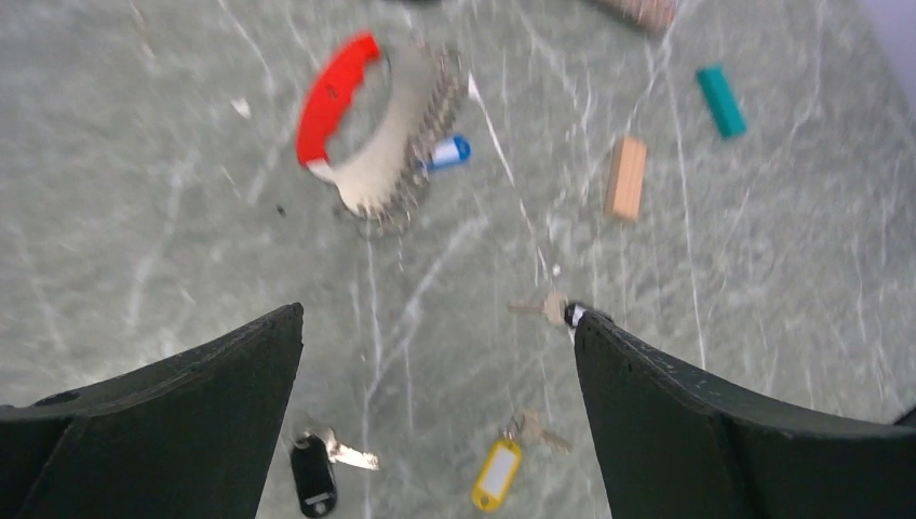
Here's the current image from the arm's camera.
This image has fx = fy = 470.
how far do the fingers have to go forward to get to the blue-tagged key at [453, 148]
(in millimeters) Roughly 218 mm.
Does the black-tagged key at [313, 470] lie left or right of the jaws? Left.
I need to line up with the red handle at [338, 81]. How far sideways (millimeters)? 83 mm to the left.
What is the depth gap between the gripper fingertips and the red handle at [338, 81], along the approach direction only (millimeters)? Roughly 235 mm.
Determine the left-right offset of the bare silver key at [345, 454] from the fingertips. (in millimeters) 65 mm to the left.
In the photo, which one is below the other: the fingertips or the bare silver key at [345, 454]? The bare silver key at [345, 454].
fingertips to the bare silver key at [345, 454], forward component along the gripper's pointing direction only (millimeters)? Roughly 10 mm.
